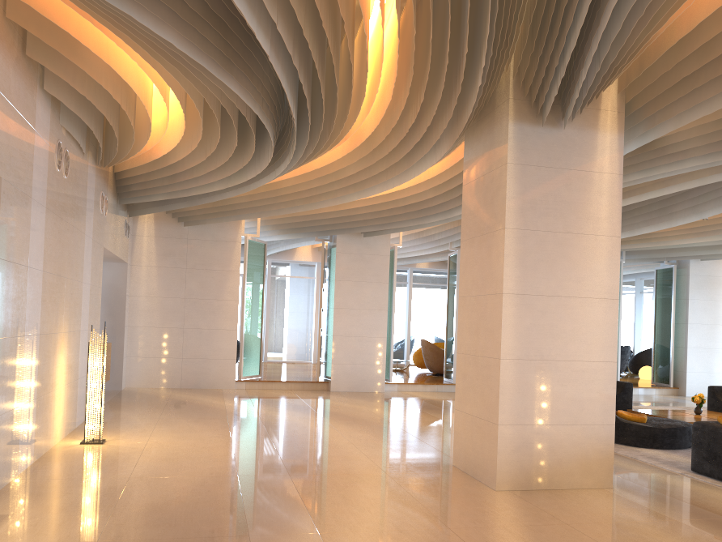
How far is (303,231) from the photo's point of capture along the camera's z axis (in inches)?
654

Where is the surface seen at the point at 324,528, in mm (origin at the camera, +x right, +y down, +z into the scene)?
(-275, 1916, 5269)

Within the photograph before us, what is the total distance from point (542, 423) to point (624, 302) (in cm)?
2040

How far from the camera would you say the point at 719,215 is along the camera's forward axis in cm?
1346

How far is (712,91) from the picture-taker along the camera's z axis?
6.06 metres

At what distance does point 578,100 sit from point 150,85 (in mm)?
5031

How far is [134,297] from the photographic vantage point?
15.6m

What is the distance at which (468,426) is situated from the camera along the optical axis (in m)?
7.46

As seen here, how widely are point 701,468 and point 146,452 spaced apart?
6.15m

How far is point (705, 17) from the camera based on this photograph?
211 inches

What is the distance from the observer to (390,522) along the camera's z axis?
5486 millimetres

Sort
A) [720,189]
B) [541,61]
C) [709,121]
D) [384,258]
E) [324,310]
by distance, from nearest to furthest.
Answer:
[541,61]
[709,121]
[720,189]
[384,258]
[324,310]

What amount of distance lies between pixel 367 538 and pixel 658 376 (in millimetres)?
15891

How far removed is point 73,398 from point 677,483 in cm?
739

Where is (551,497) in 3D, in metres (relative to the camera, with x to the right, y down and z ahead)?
(1.75, 2.09, 6.43)

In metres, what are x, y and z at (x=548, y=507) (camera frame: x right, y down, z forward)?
(1.63, 2.05, 6.07)

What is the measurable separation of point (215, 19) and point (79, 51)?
199 centimetres

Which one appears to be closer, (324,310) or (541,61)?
(541,61)

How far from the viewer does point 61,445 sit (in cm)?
835

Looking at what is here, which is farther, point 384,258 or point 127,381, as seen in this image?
point 384,258

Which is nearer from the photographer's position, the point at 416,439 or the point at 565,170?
the point at 565,170

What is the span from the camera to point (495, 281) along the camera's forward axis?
6.97 m

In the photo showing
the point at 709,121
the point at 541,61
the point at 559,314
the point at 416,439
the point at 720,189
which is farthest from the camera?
the point at 720,189
